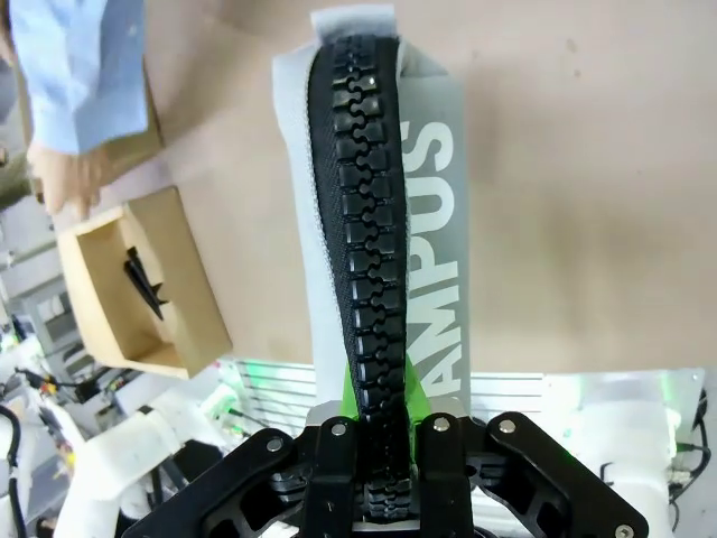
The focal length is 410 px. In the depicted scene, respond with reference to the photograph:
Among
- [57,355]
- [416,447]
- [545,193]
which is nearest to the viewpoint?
[416,447]

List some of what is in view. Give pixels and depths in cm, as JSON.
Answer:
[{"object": "pencil case", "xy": [431, 224], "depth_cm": 13.6}, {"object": "box", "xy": [192, 325], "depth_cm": 49.7}]

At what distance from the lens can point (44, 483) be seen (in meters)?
2.45

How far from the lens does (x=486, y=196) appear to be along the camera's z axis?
325 millimetres

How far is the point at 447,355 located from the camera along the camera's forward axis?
0.15 metres

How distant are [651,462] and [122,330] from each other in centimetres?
76.0

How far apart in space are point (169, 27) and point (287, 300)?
37.5 cm

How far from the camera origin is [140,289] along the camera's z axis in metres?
0.57

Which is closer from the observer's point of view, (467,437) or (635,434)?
(467,437)

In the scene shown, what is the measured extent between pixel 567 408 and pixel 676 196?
34.7cm

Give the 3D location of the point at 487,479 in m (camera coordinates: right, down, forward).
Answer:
(0.037, 0.058, 0.104)

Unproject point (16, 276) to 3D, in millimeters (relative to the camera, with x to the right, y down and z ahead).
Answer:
(-2602, -8, 2319)

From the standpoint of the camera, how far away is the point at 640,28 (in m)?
0.21

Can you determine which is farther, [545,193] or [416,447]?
[545,193]

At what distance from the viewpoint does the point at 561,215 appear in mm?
301

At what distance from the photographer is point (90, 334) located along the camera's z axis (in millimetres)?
630

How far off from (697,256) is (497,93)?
215 mm

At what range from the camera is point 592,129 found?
264 millimetres
